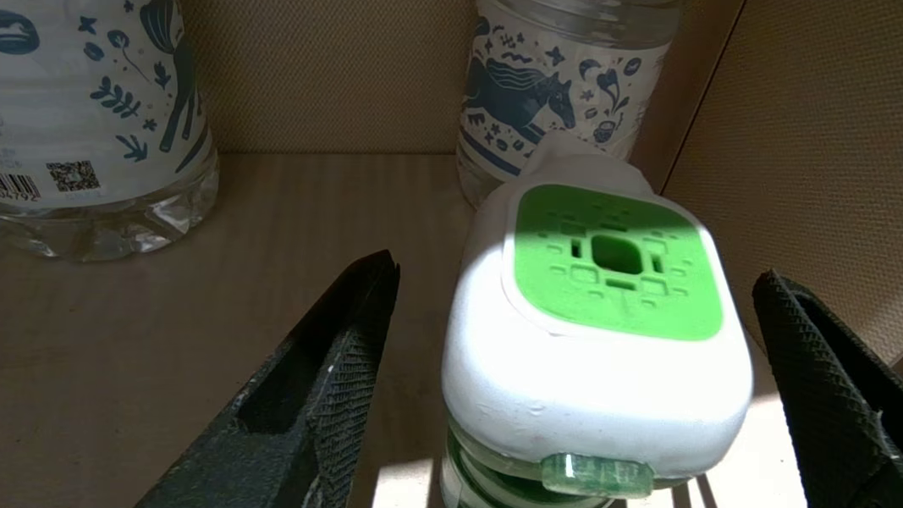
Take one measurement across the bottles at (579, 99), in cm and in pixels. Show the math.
Actual span ≈ 6.5 cm
Edges: (464, 99), (649, 99)
Span in pixels = 649 − 464 = 185 px
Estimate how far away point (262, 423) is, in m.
0.07
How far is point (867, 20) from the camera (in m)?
0.15
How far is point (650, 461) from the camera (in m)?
0.08
